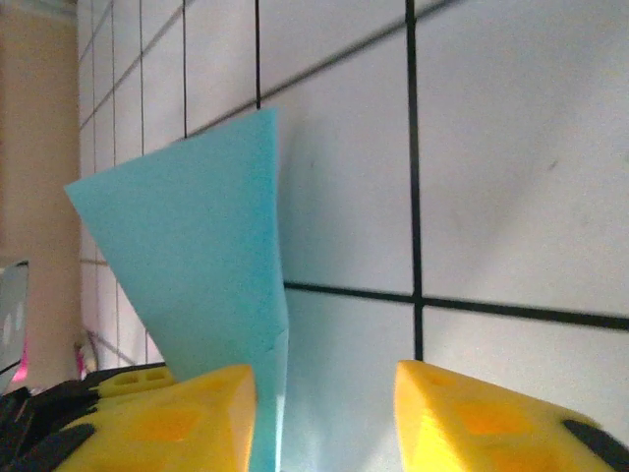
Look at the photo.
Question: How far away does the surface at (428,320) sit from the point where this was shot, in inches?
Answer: 5.3 in or so.

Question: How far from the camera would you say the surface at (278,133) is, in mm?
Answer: The camera is 200 mm from the surface at (278,133).

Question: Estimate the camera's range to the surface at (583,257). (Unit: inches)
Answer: It's roughly 3.9 in from the lens.

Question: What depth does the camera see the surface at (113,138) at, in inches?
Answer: 17.5 in from the camera.

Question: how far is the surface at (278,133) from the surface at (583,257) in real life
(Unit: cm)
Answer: 14.6 cm

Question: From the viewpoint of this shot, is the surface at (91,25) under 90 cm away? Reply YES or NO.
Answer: YES.

